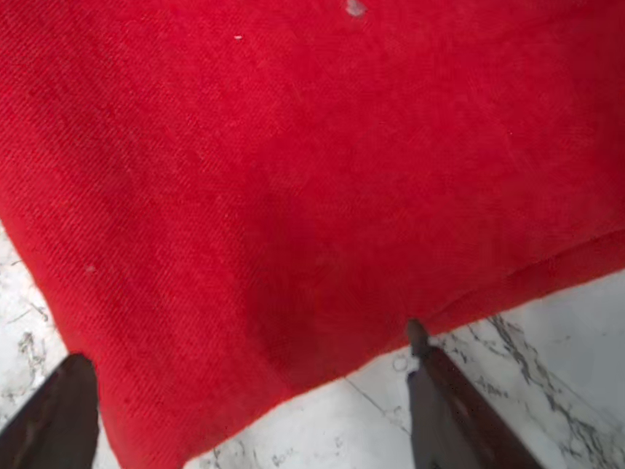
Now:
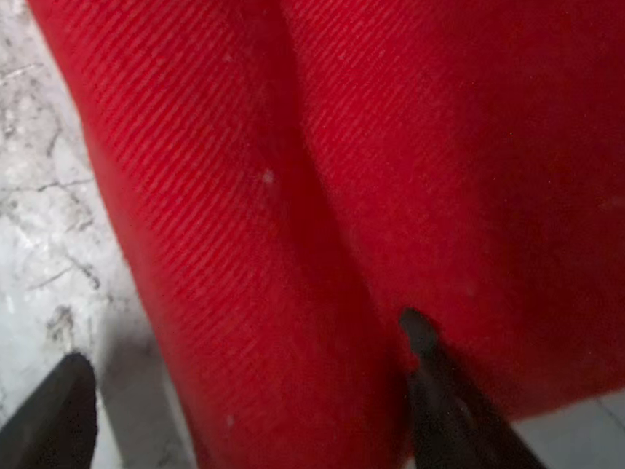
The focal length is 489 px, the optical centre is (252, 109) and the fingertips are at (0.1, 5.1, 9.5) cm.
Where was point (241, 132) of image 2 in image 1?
[103, 235]
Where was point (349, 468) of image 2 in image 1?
[179, 427]
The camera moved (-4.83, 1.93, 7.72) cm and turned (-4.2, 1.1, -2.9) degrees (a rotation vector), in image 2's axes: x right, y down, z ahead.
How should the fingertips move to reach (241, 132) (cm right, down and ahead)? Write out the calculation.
Same point in image 1: (103, 235)
Lens distortion: small
With the camera's turn undone = (103, 235) rotated by (4.2, -1.1, 2.9) degrees = (90, 190)
Parallax in x = 90 - 241 = -151 px
Pixels from centre = 90 - 252 = -162 px
Depth = (focal length × move right - pixels from centre × move ahead) / parallax = (489 × (-4.83) - (-162) × 7.72) / (-151) = (-2361.87 - (-1250.64)) / (-151) = -1111.23 / (-151) = 7.4 cm
Right of the camera = (x - centre x) × depth / focal length = (241 - 252) × 7.4 / 489 = -0.2 cm
Down from the camera = (y - centre y) × depth / focal length = (132 - 109) × 7.4 / 489 = 0.3 cm
Offset = (right, down, depth) - fingertips = (-0.2, 0.3, 7.4) - (0.1, 5.1, 9.5) = (-0.3, -4.8, -2.1) cm
Would closing now pinch that exact spot? no
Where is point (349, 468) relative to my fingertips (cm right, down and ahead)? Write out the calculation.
Same point in image 1: (179, 427)
Lens distortion: small
With the camera's turn undone = (179, 427) rotated by (4.2, -1.1, 2.9) degrees = (158, 375)
Parallax in x = 158 - 349 = -191 px
Pixels from centre = 158 - 252 = -94 px
Depth = (focal length × move right - pixels from centre × move ahead) / parallax = (489 × (-4.83) - (-94) × 7.72) / (-191) = (-2361.87 - (-725.68)) / (-191) = -1636.19 / (-191) = 8.6 cm
Right of the camera ≈ 1.7 cm
Down from the camera ≈ 5.9 cm
Offset = (right, down, depth) - fingertips = (1.7, 5.9, 8.6) - (0.1, 5.1, 9.5) = (1.6, 0.8, -0.9) cm
Would closing now pinch that exact spot? yes
